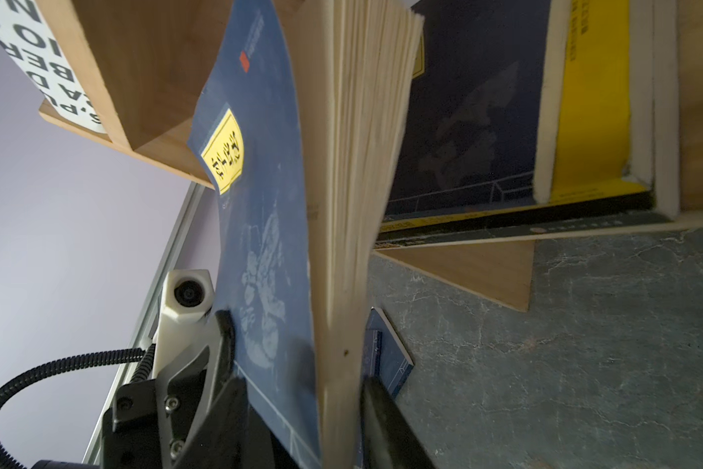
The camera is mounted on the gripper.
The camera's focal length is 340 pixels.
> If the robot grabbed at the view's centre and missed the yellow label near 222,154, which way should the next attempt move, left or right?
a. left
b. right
a
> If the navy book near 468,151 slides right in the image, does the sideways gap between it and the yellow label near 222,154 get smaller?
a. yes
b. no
b
